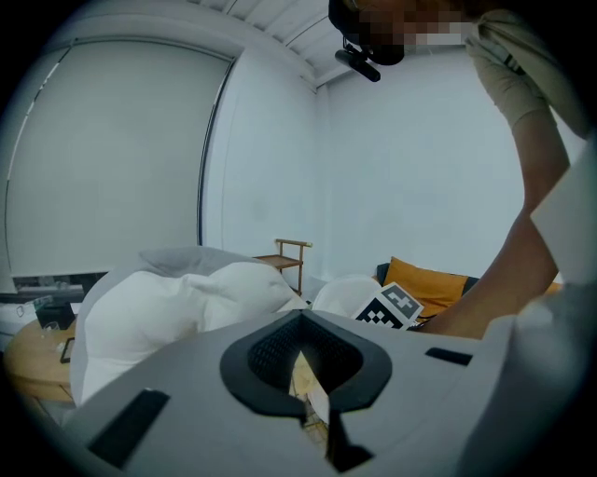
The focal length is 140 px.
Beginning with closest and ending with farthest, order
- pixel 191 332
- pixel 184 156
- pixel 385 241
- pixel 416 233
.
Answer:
1. pixel 191 332
2. pixel 184 156
3. pixel 416 233
4. pixel 385 241

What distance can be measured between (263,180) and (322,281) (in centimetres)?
108.4

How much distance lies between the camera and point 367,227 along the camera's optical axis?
113.9 centimetres

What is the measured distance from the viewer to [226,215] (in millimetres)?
853

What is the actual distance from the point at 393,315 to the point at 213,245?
0.926 m

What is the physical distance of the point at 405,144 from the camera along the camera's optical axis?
856 millimetres

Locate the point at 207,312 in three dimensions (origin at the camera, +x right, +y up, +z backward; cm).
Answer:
(-22.3, -18.6, -28.7)

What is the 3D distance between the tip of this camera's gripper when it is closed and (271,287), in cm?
29.6

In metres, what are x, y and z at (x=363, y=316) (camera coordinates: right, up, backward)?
(0.091, -0.110, -0.171)

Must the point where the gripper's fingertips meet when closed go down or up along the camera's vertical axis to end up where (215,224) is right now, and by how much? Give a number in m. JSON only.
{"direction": "up", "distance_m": 0.131}

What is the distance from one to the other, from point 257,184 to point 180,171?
56.4 cm

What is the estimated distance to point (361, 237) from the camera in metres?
1.175

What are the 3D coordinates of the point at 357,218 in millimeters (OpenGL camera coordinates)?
(531, 169, -1192)

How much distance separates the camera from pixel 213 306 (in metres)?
0.298

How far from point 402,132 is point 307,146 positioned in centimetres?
89.5

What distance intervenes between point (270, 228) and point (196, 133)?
93.7 centimetres

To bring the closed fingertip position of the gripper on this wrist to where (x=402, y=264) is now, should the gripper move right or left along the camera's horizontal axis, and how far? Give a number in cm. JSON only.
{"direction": "right", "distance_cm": 70.6}

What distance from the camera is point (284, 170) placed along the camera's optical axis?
3.700 feet

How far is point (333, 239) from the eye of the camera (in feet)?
4.460

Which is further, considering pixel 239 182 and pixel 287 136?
pixel 287 136

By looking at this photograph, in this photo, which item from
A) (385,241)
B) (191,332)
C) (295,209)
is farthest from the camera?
(295,209)

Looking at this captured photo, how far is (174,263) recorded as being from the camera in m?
0.295

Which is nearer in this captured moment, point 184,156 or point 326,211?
point 184,156

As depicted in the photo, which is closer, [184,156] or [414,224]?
[184,156]

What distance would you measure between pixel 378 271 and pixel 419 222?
49.6 centimetres

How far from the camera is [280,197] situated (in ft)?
3.707

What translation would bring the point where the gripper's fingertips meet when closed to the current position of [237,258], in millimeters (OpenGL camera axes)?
(-180, -7, -269)
